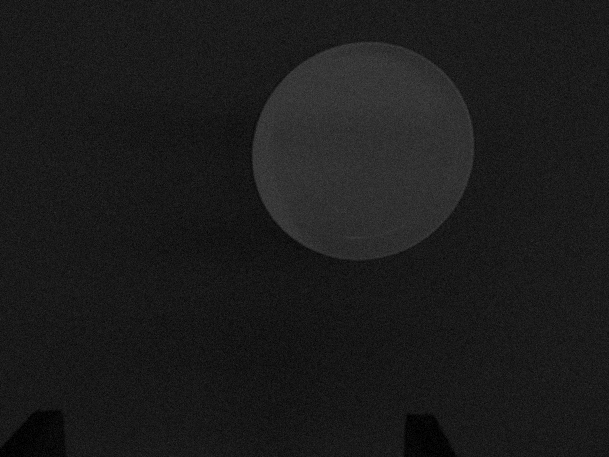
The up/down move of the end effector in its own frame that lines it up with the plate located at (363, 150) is 0.077 metres up.
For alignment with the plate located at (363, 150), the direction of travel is right.
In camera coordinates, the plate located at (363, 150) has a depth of 0.496 metres.
